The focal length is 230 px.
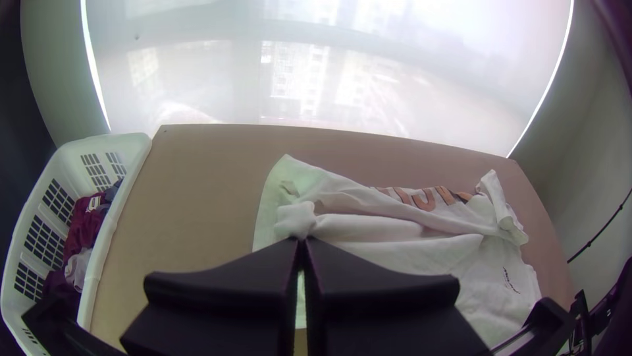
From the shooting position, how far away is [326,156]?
1.438 ft

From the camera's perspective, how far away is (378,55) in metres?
0.559

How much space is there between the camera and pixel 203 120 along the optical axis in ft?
2.273

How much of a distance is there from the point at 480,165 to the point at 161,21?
3.293 ft

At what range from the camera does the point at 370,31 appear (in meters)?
0.505

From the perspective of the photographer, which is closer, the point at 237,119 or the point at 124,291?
the point at 124,291

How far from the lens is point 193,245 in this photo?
0.286 metres

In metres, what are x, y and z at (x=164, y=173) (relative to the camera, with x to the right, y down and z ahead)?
(-0.247, -0.016, 0.363)

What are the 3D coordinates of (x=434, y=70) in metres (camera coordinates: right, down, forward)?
(0.438, -0.364, 0.578)

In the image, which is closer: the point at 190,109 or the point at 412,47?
the point at 412,47

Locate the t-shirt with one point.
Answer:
(295, 218)

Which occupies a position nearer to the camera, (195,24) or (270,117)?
(195,24)

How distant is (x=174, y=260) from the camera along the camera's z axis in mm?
266

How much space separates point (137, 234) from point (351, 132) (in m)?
0.478

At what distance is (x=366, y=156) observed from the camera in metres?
0.455

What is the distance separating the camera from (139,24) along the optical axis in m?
0.405

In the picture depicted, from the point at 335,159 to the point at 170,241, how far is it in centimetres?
32.7

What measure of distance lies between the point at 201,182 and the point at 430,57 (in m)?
0.719
